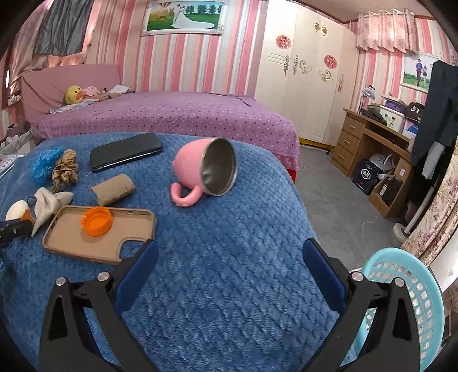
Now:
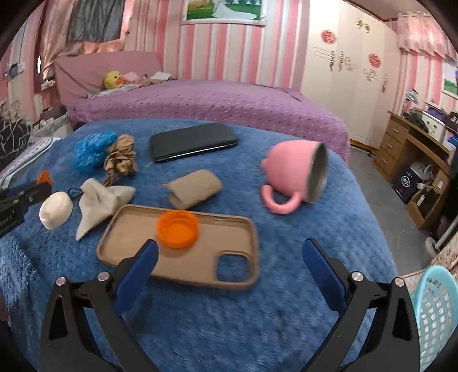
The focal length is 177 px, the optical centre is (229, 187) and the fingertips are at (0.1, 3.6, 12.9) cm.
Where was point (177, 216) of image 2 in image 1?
[98, 211]
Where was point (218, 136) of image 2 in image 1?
[146, 144]
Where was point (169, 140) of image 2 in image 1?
[104, 151]
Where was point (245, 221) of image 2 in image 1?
[148, 213]
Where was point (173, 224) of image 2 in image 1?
[95, 218]
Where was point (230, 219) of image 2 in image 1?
[136, 212]
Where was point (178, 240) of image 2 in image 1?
[96, 229]
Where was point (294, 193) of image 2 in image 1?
[194, 187]
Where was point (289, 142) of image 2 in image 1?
[193, 142]
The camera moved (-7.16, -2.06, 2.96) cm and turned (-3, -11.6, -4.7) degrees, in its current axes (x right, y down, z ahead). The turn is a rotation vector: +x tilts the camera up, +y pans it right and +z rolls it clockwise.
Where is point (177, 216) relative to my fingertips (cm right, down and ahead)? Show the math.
In image 1: (98, 211)
Lens distortion: too large to triangulate
Estimated depth ≈ 16.7 cm
Right of the camera ≈ -5.1 cm
Down from the camera ≈ 2.8 cm
Offset = (right, down, depth) - fingertips = (-5.1, 2.8, 16.7) - (0.1, 3.6, 12.9) = (-5.2, -0.8, 3.8) cm
Would closing now pinch that exact spot? no
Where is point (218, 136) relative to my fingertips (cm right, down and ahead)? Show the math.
In image 1: (146, 144)
Lens distortion: too large to triangulate
Estimated depth ≈ 30.9 cm
Right of the camera ≈ -2.0 cm
Down from the camera ≈ -9.4 cm
Offset = (right, down, depth) - fingertips = (-2.0, -9.4, 30.9) - (0.1, 3.6, 12.9) = (-2.1, -13.0, 18.0) cm
Would closing now pinch that exact spot? no
